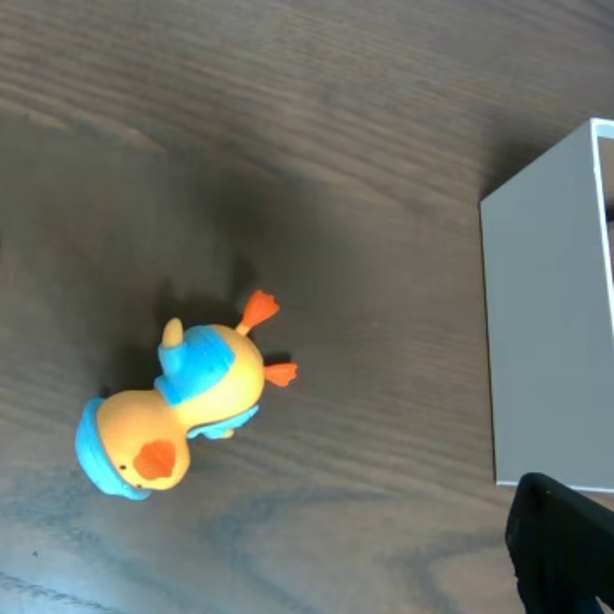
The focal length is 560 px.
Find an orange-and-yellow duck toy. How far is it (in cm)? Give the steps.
Pixel: (140, 425)
Edges: (90, 479), (277, 307)
Size in the image = sqrt((277 - 90)**2 + (479 - 307)**2) = 254 px
True size ~ 12.4 cm
Distance = focal length * true size / size in the image = 560 * 12.4 / 254 = 27.3 cm
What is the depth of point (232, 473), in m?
0.30
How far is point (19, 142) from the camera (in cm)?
33.3
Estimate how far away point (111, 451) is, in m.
0.25
